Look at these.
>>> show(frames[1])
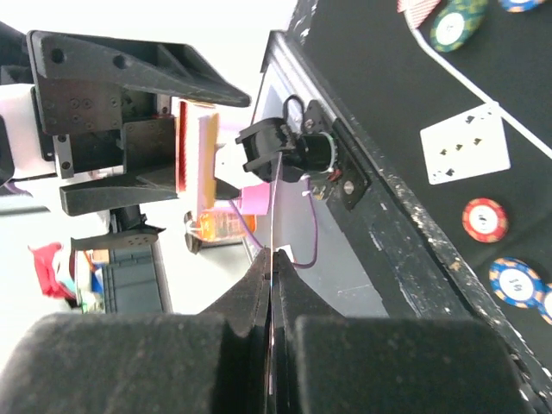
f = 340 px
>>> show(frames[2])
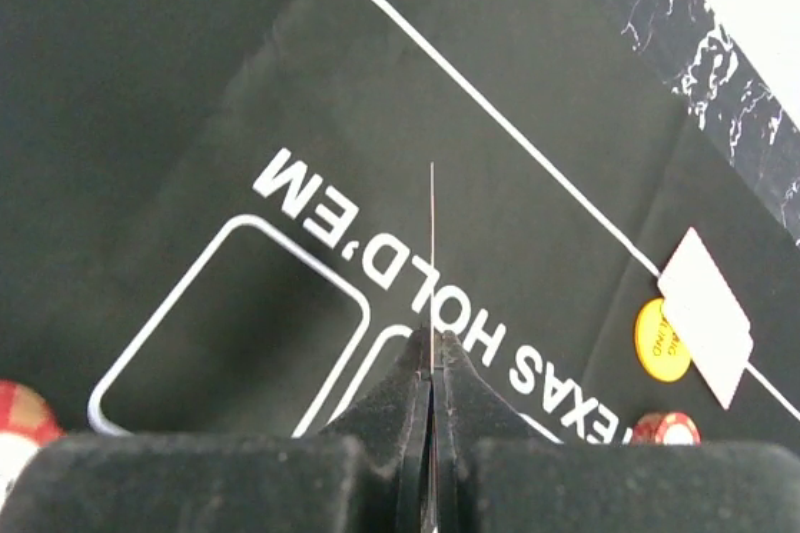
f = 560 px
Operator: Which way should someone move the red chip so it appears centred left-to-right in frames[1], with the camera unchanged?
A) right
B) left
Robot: B
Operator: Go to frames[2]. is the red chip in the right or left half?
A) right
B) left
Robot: B
